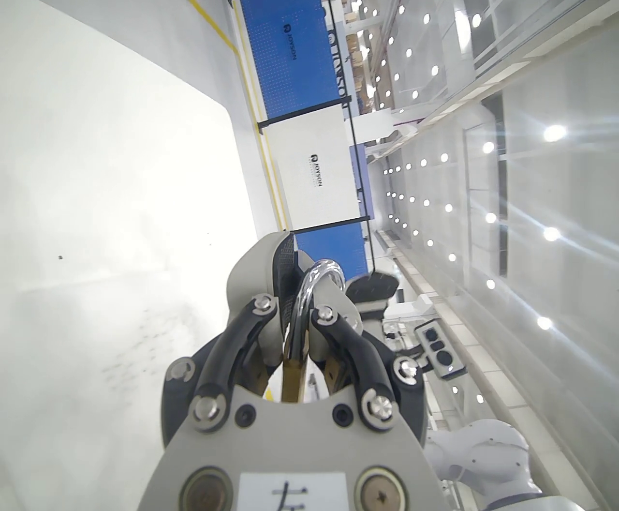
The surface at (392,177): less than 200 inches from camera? No.
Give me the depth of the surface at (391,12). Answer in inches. 245.9 inches.
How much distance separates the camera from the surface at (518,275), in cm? 514.3 centimeters.
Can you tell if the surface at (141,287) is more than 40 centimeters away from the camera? No.
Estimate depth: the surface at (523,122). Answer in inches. 167.1 inches.
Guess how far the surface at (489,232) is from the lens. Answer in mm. 5737 millimeters.
